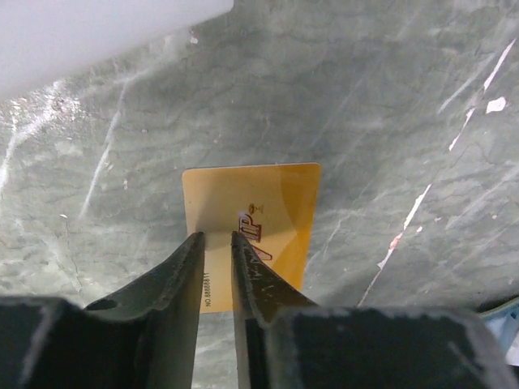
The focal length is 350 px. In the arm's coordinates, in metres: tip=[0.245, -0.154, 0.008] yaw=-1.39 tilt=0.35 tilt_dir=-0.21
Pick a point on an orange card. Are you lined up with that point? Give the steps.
Orange card: pixel (254, 200)
Where the gripper would land: (216, 234)
Error right in the image ≈ 0.016 m
Error up in the image ≈ 0.016 m
Image right, in the arm's axes = (cos(yaw), sin(yaw)) = (cos(-1.39), sin(-1.39)) = (0.180, -0.984)
Image up, in the arm's axes = (-sin(yaw), cos(yaw)) = (0.984, 0.180)
Move = error right · image right + error up · image up = 0.016 · (0.180, -0.984) + 0.016 · (0.984, 0.180) = (0.019, -0.013) m
Target = tip + move = (0.245, -0.154) + (0.019, -0.013) = (0.264, -0.167) m
Distance to move = √(0.019² + (-0.013)²) = 0.023 m
Lined up (within 0.02 m)? 0.023 ≥ 0.02, so no
